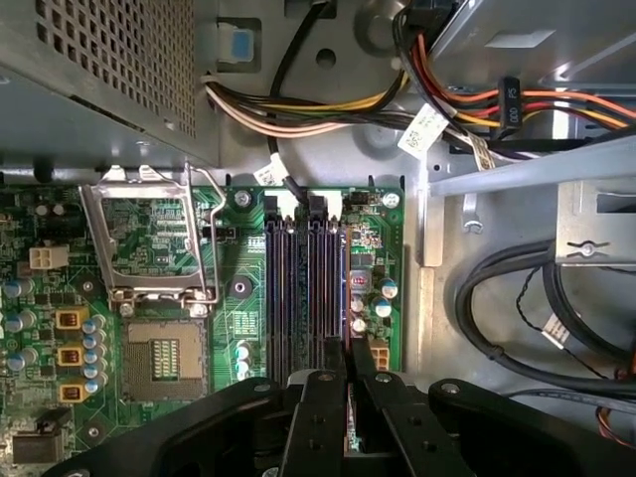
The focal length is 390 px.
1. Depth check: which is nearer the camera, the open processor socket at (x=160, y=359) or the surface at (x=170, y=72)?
surface at (x=170, y=72)
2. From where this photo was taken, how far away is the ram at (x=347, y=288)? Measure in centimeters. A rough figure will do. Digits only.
19
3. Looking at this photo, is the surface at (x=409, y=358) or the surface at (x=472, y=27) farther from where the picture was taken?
surface at (x=409, y=358)
